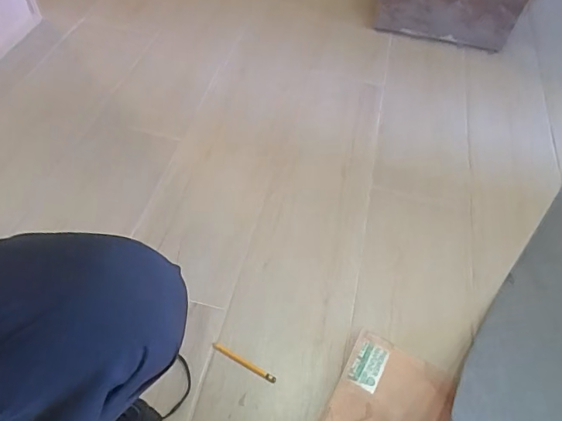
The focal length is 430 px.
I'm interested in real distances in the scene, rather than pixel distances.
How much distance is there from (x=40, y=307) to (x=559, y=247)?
842 mm

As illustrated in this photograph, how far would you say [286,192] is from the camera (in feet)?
2.705

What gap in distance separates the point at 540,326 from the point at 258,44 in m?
1.078

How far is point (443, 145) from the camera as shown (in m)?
0.934

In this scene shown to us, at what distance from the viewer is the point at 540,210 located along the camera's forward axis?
33.01 inches

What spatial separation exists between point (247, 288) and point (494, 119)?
712 millimetres

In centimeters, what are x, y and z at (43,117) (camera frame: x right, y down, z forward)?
(-52.0, -20.4, 94.5)

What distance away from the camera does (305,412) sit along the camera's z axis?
61.1 centimetres

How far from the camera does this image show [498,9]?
103.9 cm

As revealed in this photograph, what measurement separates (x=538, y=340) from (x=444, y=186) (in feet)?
1.050

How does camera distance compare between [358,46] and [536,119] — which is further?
[358,46]

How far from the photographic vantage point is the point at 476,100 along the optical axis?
3.406ft

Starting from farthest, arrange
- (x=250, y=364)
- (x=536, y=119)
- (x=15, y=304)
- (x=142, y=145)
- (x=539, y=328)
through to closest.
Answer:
(x=536, y=119) > (x=142, y=145) > (x=539, y=328) > (x=250, y=364) > (x=15, y=304)

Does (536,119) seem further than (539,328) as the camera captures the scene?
Yes

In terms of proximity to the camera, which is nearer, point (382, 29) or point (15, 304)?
point (15, 304)

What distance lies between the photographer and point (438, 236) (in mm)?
791

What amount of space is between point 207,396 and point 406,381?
0.288 meters

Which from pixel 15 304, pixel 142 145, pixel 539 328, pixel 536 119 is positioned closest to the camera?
pixel 15 304

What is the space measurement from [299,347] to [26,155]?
66.8 cm

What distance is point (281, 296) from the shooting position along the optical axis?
71.5 cm

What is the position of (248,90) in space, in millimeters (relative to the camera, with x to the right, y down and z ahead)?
(-78, -285, 1021)

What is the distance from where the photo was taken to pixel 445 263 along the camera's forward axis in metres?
0.760

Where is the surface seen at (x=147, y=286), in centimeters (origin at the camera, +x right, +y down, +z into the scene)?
(-9.5, 5.4, 30.5)
